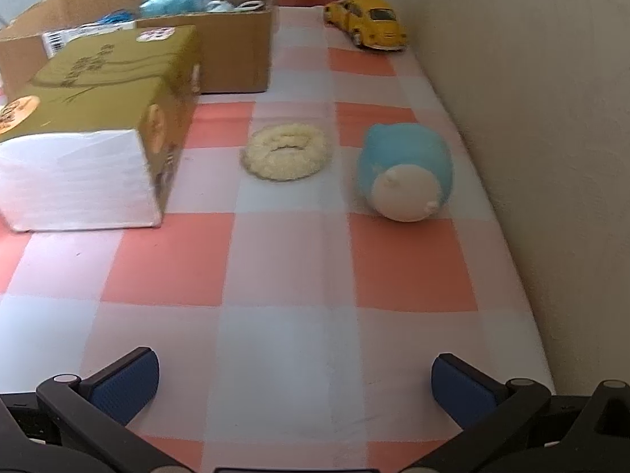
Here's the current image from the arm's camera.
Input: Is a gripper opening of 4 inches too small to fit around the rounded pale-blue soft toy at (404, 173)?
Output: No
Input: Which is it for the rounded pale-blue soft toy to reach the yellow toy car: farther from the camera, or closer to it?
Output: farther
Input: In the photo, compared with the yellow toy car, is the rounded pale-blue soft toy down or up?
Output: down
